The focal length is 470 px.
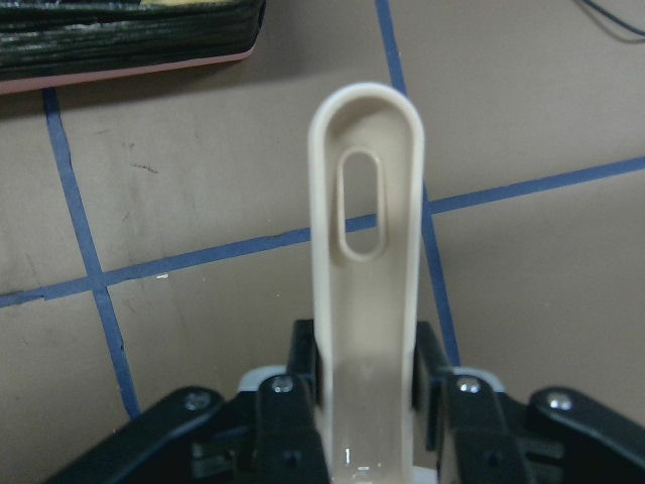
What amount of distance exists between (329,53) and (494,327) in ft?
0.771

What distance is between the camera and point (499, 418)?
0.093m

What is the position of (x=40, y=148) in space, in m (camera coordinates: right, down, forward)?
(-0.193, -0.062, 0.313)

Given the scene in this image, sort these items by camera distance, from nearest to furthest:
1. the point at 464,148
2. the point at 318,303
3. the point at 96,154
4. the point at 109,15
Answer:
1. the point at 318,303
2. the point at 109,15
3. the point at 96,154
4. the point at 464,148

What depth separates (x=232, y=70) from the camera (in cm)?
32.8

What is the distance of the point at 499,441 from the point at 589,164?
332 mm

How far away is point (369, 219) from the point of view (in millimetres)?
334

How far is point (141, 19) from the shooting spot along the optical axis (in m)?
0.262

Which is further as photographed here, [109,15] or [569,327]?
[569,327]

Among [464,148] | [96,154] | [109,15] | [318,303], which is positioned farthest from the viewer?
[464,148]

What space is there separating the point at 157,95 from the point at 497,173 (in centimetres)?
25.0

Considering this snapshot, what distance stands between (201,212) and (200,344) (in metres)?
0.092

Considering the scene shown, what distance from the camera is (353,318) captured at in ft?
0.511

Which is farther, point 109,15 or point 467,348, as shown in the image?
point 467,348

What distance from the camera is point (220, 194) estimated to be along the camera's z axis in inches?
12.84

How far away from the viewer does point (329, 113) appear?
12.8cm

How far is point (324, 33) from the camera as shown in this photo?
0.336 meters

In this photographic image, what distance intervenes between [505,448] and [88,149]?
31.9 centimetres

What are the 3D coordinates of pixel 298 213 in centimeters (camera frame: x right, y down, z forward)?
(-2.0, -2.0, 33.2)

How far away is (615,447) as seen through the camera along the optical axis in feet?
0.294

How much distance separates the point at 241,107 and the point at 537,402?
28.1 cm

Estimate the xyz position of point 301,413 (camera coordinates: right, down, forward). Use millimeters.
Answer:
(-5, 36, 96)

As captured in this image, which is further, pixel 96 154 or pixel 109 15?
pixel 96 154
